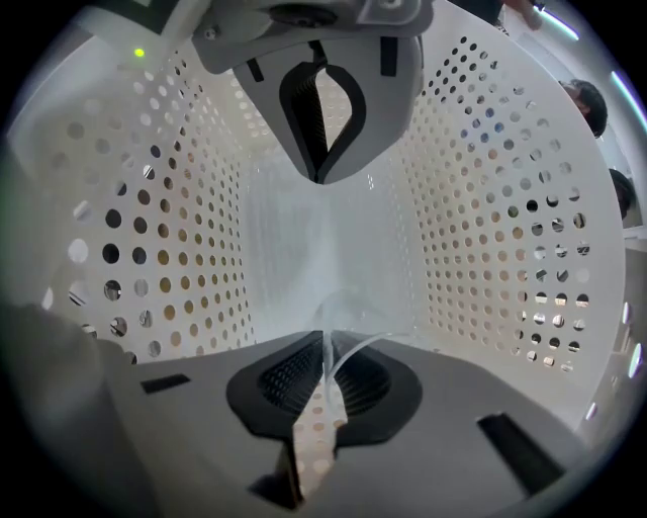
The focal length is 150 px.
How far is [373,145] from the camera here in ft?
0.271

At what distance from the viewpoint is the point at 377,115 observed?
0.213ft

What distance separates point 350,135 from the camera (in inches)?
3.21

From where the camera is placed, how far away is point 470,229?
0.143 meters

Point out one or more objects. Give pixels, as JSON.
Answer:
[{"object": "clear thin-walled plastic cup", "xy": [367, 339]}]
